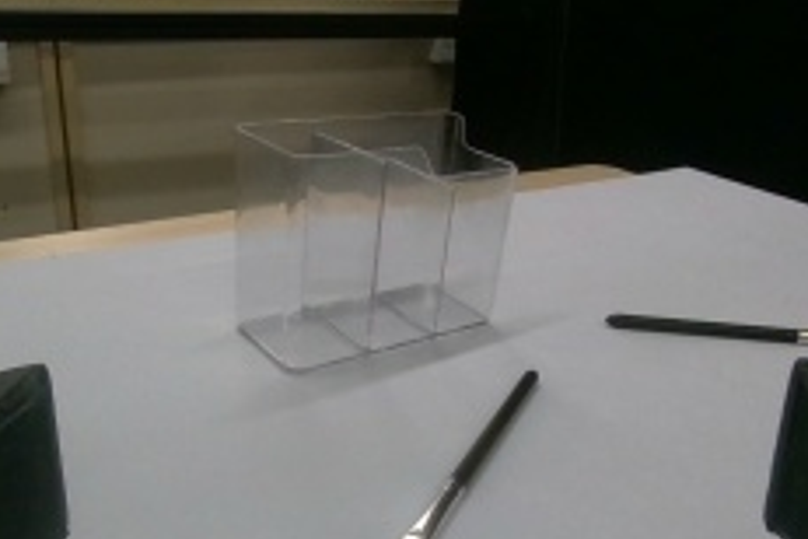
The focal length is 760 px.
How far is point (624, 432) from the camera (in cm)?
32.3
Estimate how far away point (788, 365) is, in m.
0.39
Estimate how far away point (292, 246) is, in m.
0.32
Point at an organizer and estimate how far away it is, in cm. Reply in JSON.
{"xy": [372, 201], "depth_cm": 32.6}
